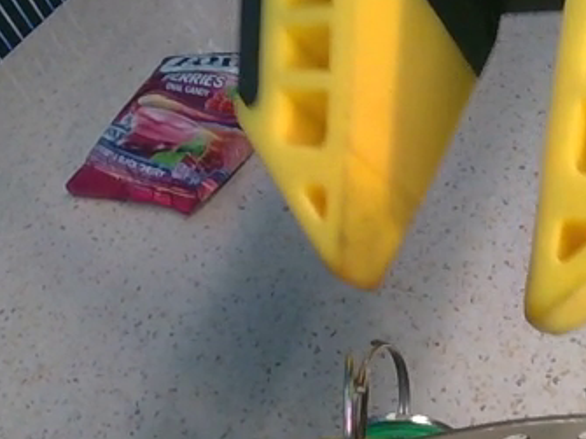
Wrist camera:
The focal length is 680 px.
depth at the spot at (427, 0): 13 cm
distance from camera to the spot at (184, 224): 45 cm
the spot at (184, 224) to the spot at (21, 81) dist: 32 cm
lens-to-spot at (154, 228) distance: 45 cm
Euclidean distance the spot at (154, 228) to the spot at (182, 392): 13 cm
